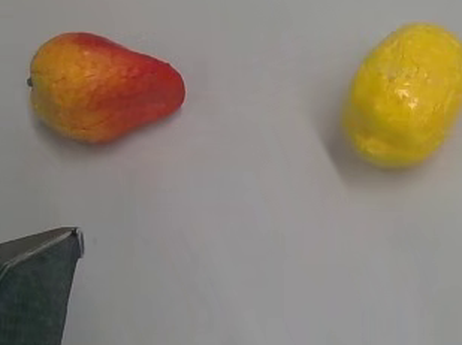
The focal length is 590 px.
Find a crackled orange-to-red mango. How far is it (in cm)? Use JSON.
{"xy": [97, 90], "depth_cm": 26.8}
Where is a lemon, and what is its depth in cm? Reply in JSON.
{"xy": [410, 85], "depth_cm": 26.3}
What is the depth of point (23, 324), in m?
0.076
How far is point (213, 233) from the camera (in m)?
0.284
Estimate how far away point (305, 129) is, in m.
0.308
